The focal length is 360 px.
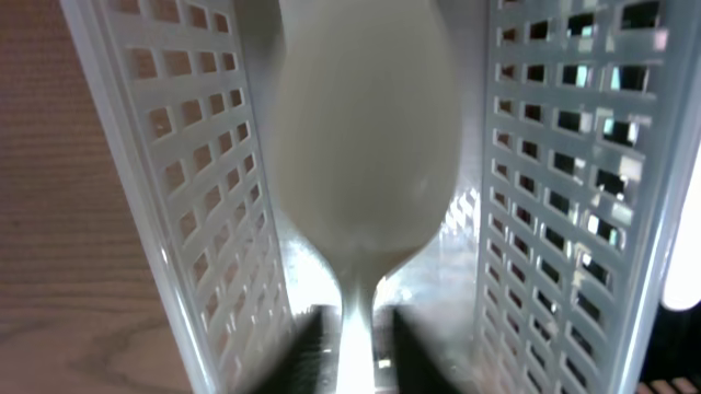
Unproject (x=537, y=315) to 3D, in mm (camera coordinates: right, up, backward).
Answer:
(72, -47, -139)

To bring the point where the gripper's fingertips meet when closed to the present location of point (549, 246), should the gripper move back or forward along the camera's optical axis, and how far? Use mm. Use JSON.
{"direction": "forward", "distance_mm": 32}

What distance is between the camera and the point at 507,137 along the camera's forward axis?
151mm

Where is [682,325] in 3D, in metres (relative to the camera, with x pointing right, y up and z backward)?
(0.192, -0.075, -0.206)

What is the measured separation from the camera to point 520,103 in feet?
0.449

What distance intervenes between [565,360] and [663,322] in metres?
0.134

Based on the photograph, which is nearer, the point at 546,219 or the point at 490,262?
the point at 546,219

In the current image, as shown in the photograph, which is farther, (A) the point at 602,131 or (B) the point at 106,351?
(B) the point at 106,351

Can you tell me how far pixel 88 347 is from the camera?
0.201m

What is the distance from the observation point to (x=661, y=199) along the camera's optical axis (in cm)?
8.6

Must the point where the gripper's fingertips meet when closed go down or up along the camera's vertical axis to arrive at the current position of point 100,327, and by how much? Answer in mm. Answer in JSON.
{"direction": "down", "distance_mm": 39}

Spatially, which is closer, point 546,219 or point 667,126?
point 667,126

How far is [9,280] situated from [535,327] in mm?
255

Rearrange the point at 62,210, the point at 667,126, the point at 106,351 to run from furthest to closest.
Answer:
the point at 106,351
the point at 62,210
the point at 667,126

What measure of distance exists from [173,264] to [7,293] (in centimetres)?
17.5

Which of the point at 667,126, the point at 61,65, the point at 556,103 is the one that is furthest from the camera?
the point at 61,65

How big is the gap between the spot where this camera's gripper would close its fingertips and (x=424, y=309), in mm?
117

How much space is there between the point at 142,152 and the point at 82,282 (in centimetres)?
15.9

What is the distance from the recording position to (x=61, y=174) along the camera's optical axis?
0.164 meters

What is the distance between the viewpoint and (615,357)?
0.103 metres

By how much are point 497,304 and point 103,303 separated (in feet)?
0.680

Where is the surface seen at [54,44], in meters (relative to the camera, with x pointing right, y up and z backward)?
(-0.123, 0.063, -0.145)

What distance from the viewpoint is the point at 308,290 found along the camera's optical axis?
0.606ft

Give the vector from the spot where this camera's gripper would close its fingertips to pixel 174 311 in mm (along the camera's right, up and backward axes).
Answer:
(-45, 4, 5)

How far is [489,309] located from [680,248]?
10.7 cm

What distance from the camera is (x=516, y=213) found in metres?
0.149

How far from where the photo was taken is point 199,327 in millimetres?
95
